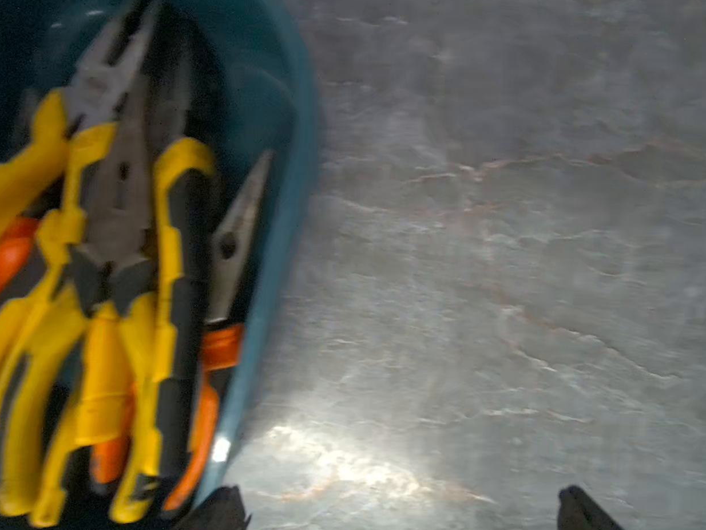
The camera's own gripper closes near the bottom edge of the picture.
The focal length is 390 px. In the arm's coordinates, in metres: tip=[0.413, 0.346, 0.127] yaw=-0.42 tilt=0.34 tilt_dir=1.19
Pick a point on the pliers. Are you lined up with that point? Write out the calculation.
Pliers: at (76, 113)
Going straight down, the gripper lands at: (397, 367)
Gap right in the image ≈ -0.131 m
Gap up in the image ≈ 0.109 m
Image right, in the arm's axes = (cos(yaw), sin(yaw)) = (cos(-0.42), sin(-0.42)) = (0.913, -0.408)
Image up, in the arm's axes = (-sin(yaw), cos(yaw)) = (0.408, 0.913)
Move = gap right × image right + gap up × image up = -0.131 × (0.913, -0.408) + 0.109 × (0.408, 0.913) = (-0.075, 0.153) m
Target = tip + move = (0.413, 0.346) + (-0.075, 0.153) = (0.338, 0.499) m
Distance to move = √((-0.075)² + 0.153²) = 0.170 m
Lined up (within 0.02 m)? 0.170 ≥ 0.02, so no
